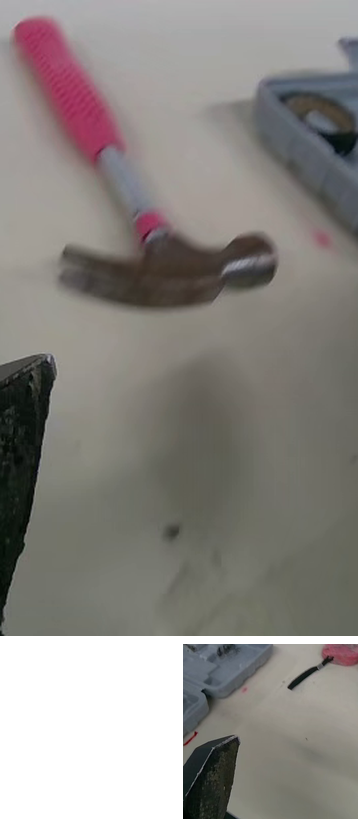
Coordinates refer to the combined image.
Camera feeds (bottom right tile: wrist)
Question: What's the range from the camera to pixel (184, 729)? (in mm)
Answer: 224 mm

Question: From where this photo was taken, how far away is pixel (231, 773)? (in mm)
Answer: 92 mm

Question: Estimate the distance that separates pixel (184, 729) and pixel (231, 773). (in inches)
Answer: 6 in

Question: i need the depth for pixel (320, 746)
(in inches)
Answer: 8 in

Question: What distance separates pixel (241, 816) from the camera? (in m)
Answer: 0.17 m

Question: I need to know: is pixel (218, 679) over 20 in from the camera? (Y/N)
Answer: N

